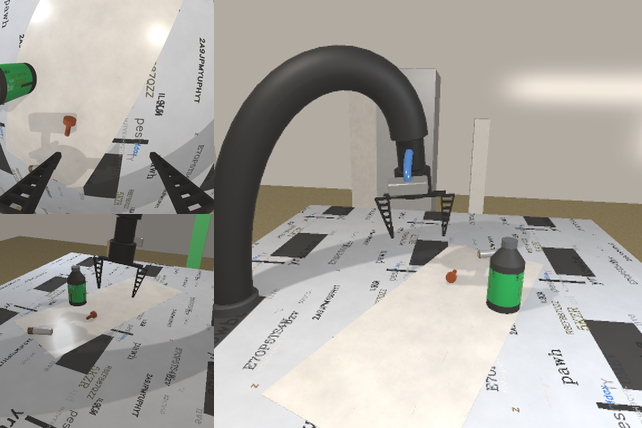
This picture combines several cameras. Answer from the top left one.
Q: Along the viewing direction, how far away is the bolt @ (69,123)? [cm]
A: 22.5 cm.
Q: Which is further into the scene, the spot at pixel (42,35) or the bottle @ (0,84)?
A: The spot at pixel (42,35).
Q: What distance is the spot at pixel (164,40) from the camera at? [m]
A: 0.191 m.
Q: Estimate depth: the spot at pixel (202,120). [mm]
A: 226 mm.
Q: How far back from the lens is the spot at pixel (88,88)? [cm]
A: 22.7 cm.
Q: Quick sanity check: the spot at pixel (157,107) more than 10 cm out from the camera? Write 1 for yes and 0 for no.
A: 1
